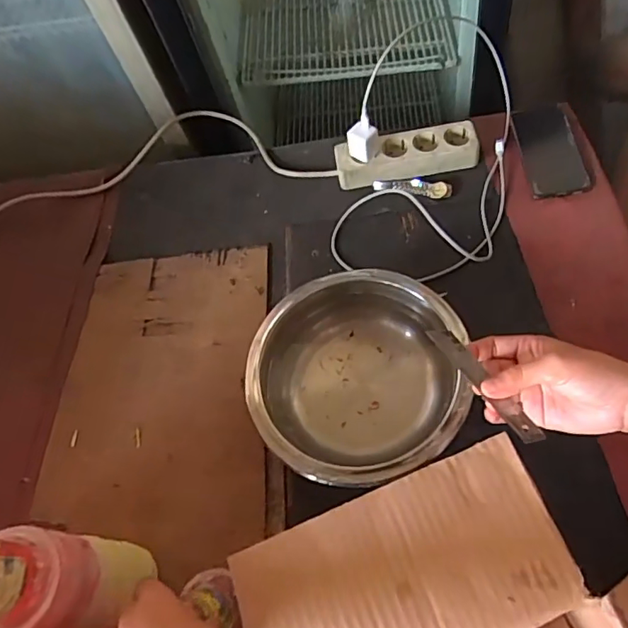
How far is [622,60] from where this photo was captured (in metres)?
1.076

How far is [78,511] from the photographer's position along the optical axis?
0.584 metres

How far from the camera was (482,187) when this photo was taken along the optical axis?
2.342ft

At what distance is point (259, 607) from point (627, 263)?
1.759 ft

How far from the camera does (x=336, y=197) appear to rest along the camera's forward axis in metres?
0.746

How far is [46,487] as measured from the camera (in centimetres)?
59.7

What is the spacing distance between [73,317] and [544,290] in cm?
60.4

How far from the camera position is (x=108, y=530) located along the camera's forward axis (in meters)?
0.569

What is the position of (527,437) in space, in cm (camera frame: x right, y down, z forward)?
(14.8, 8.4, 35.9)

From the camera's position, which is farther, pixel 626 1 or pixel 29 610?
pixel 626 1

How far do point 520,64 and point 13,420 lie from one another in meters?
1.217

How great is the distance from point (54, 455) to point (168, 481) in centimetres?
12.6

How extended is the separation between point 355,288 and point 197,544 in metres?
0.306

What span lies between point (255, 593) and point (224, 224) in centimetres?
51.1

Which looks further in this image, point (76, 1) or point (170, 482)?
point (76, 1)

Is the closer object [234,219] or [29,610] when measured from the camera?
[29,610]

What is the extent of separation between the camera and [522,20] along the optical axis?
1.106 metres

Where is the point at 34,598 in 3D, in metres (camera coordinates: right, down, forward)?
(-0.193, 0.197, 0.409)

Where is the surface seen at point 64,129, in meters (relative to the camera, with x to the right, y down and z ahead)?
(-0.408, -0.307, 0.904)

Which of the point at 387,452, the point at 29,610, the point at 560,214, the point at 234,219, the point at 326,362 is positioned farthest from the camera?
the point at 234,219

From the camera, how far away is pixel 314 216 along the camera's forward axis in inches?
29.07

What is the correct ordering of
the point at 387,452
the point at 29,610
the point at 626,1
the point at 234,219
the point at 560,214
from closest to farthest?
the point at 29,610, the point at 387,452, the point at 560,214, the point at 234,219, the point at 626,1

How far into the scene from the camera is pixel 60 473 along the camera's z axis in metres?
0.603
